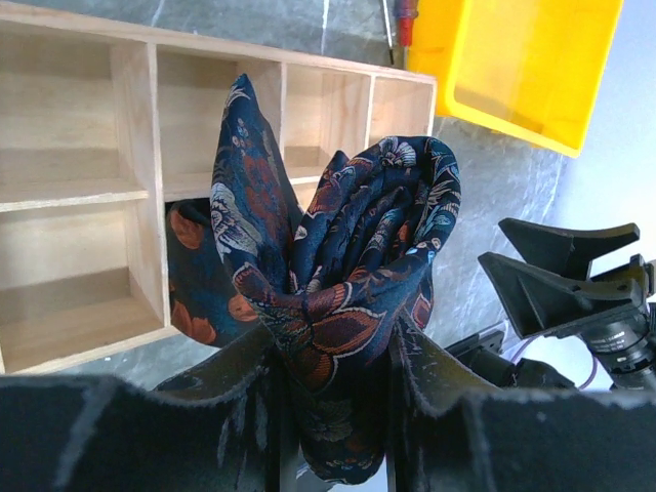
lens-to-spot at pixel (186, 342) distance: 33.1 centimetres
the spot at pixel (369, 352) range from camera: 9.1 centimetres
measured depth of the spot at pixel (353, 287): 9.3 centimetres
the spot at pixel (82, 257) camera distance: 26.7 centimetres
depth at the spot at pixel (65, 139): 24.5 centimetres
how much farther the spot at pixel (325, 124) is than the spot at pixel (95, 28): 16.0 centimetres
